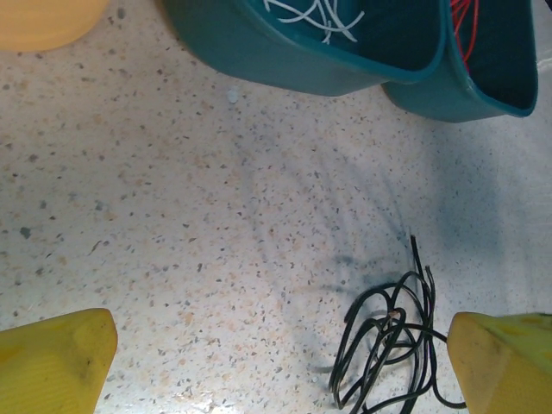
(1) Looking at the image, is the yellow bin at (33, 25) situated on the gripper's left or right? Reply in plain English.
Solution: The yellow bin at (33, 25) lies to the gripper's left.
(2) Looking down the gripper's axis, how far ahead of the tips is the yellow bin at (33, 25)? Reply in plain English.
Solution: For the fingertips to be even with the yellow bin at (33, 25), the arm must advance 4.8 cm.
